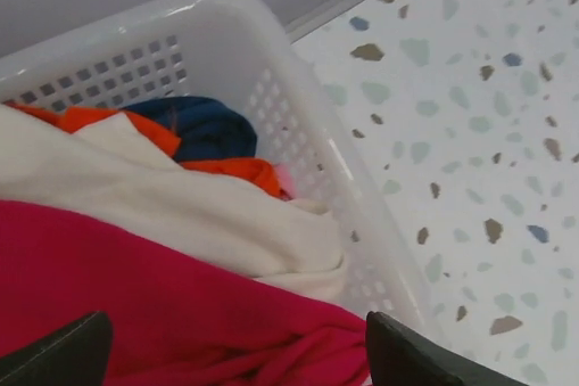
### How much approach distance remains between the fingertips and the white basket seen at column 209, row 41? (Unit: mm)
Close to 177 mm.

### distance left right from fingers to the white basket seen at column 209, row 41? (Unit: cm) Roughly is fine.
Approximately 2 cm to the left.

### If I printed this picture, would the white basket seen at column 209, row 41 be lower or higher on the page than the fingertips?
The white basket seen at column 209, row 41 is higher in the picture.

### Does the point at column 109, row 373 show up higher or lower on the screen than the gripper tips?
The point at column 109, row 373 is lower in the picture.

